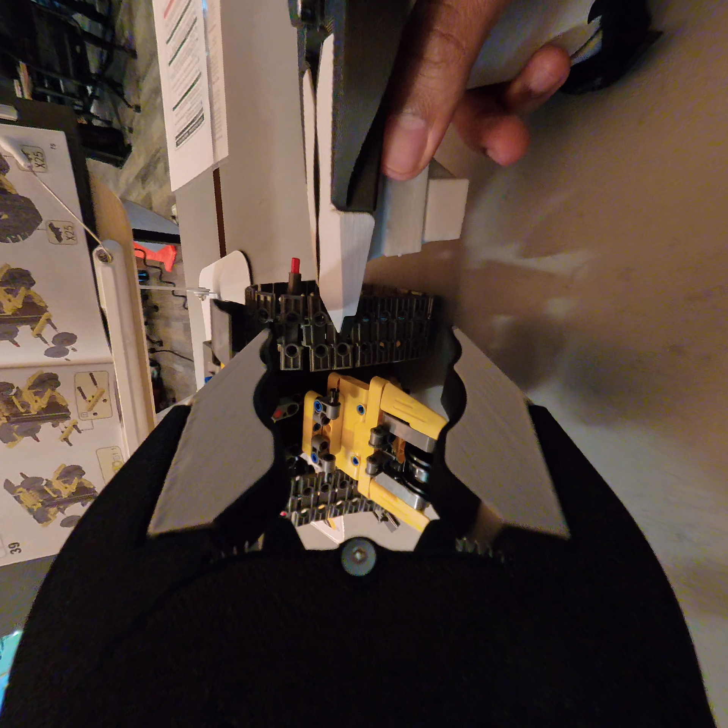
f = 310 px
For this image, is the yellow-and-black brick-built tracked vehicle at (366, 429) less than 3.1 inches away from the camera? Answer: No
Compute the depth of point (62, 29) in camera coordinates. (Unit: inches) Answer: I'd say 97.7 inches.
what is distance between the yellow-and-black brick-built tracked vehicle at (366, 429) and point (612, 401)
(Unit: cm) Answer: My estimate is 12.0 centimetres.
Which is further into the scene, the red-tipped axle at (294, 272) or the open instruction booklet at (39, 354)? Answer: The open instruction booklet is more distant.
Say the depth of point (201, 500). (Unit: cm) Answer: 6.5 centimetres or so.
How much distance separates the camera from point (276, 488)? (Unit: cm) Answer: Its depth is about 7.0 centimetres.
